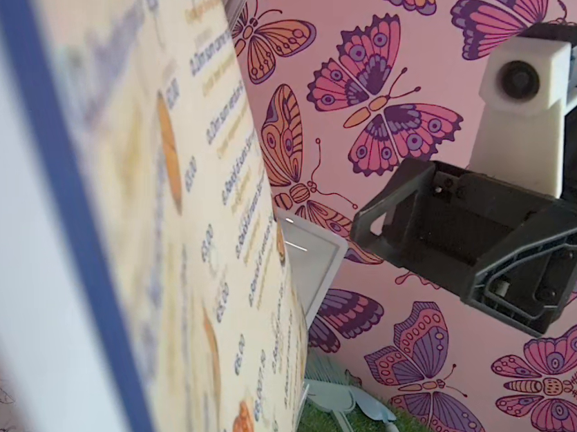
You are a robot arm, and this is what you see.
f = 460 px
How much distance separates the camera from the point at [381, 6] (millimeters)? A rough figure will do.
About 741 millimetres from the camera.
I wonder if the point at [557, 119] is further away from the camera than the point at [218, 394]. (Y/N)
Y
Need to know if the point at [539, 246] is further from the camera than the point at [539, 350]. (Y/N)
N
What distance is the point at [220, 349] from the camera at (millimeters)? A rough figure will do.
The point at [220, 349] sits about 102 millimetres away.
How much distance separates the camera from the point at [557, 31] (millimeters)? A rough figure will do.
Somewhere near 273 millimetres.
